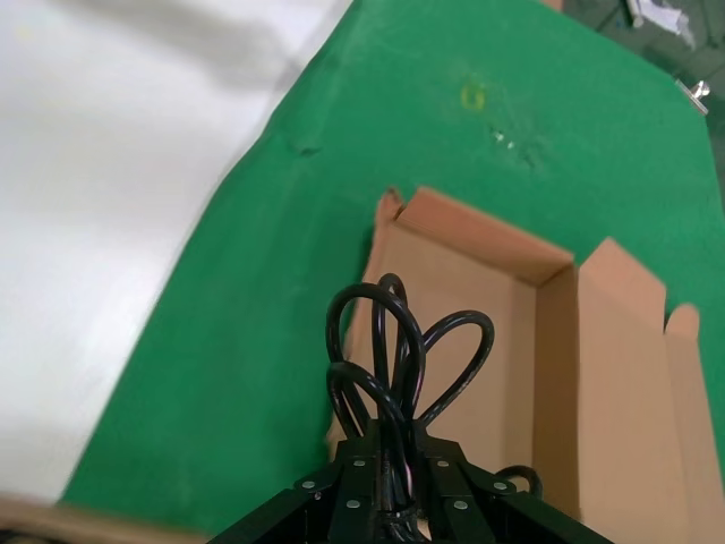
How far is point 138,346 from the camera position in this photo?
0.318m

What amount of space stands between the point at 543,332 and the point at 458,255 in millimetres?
113

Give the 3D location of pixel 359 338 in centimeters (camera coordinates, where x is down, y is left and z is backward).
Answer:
(4.9, 0.4, -34.6)

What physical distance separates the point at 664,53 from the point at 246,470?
352.8cm

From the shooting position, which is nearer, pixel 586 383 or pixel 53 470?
pixel 53 470

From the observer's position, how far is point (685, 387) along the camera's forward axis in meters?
0.484

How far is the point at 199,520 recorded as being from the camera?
28.8cm

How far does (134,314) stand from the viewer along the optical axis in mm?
327

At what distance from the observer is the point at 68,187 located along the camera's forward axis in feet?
1.139

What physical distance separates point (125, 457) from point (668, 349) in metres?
0.546

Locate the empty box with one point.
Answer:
[472, 333]

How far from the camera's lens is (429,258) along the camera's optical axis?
17.17 inches

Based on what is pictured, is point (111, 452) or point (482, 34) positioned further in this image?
point (482, 34)

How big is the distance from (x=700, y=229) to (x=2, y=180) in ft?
2.651

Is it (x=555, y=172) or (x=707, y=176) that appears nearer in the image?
(x=555, y=172)

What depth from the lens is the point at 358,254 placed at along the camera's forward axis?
413 millimetres

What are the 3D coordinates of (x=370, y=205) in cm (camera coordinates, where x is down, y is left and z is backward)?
(-6.8, -0.6, -44.1)

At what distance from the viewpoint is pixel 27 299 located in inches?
12.08
